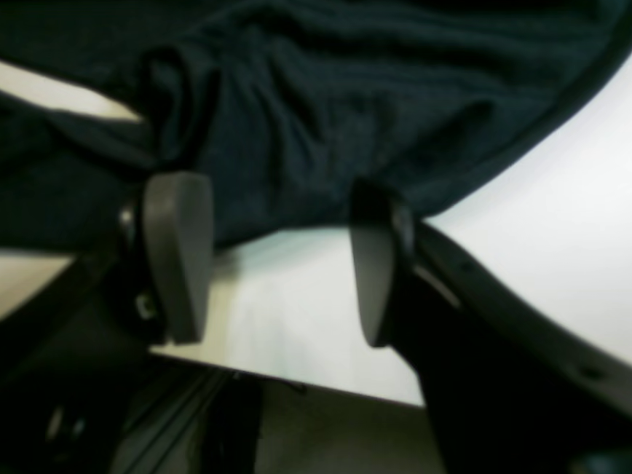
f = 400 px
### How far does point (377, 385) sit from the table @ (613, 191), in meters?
0.122 m

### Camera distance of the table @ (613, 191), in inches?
6.7 in

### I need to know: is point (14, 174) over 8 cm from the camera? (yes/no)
yes

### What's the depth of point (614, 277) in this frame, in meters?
0.168 m

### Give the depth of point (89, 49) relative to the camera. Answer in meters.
0.158 m

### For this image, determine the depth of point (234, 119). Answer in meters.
0.145 m

